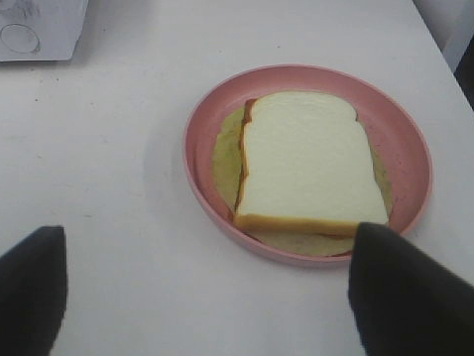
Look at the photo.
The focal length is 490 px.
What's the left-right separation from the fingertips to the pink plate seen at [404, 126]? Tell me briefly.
Should be 181 mm right.
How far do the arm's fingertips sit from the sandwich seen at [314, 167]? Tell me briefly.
About 274 mm from the sandwich seen at [314, 167].
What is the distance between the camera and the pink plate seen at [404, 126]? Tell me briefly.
I'd say 446 mm.
